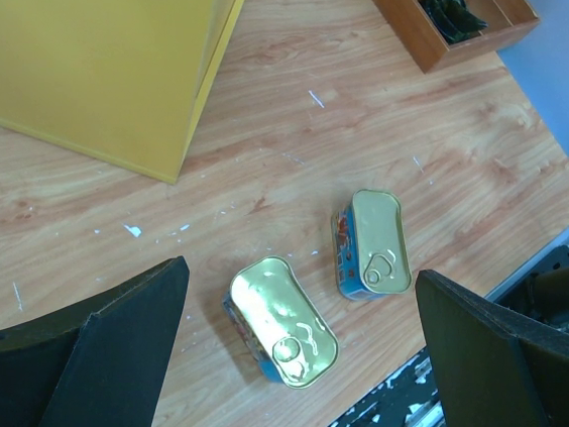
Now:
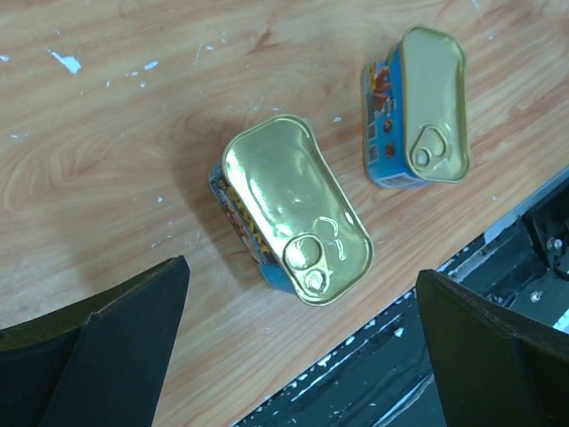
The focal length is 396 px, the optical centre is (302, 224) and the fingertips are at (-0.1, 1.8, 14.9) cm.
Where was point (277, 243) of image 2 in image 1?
[268, 343]
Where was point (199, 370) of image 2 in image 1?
out of view
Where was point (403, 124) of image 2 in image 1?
[356, 255]
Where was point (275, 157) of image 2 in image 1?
[265, 284]
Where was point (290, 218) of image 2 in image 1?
[276, 326]
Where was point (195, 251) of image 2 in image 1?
[212, 354]
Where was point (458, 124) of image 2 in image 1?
[400, 251]
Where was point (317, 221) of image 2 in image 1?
[295, 327]
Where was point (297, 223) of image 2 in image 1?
[281, 329]
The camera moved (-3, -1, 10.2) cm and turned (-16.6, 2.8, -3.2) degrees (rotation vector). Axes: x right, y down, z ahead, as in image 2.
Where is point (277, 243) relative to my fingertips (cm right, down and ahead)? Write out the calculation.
Match in image 1: (268, 343)
Lens distortion: small
Without the rotation = (268, 343) rotated by (16.6, -2.8, 3.2) degrees = (247, 223)
Disparity in x = 247 - 277 = -30 px
Pixels from centre = 247 - 302 = -55 px
Depth = (focal length · move right - pixels from centre · move ahead) / disparity = (396 · (-3) - (-55) · 10.2) / (-30) = (-1188 - (-561)) / (-30) = -627 / (-30) = 20.9 cm
Right of the camera = (x - centre x) · depth / focal length = (277 - 302) · 20.9 / 396 = -1.3 cm
Down from the camera = (y - centre y) · depth / focal length = (243 - 224) · 20.9 / 396 = 1.0 cm
From the fingertips = (right, down, depth) - fingertips = (-1.3, 1.0, 20.9) - (-0.1, 1.8, 14.9) = (-1.2, -0.8, 6.0) cm
Between the fingers? no
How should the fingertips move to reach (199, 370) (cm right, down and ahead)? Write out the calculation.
Match in image 1: out of view, so can't triangulate
Estimated depth ≈ 22.9 cm
Right of the camera = (x - centre x) · depth / focal length = (199 - 302) · 22.9 / 396 = -6.0 cm
Down from the camera = (y - centre y) · depth / focal length = (370 - 224) · 22.9 / 396 = 8.4 cm
From the fingertips = (right, down, depth) - fingertips = (-6.0, 8.4, 22.9) - (-0.1, 1.8, 14.9) = (-5.9, 6.6, 8.0) cm
Between the fingers? no
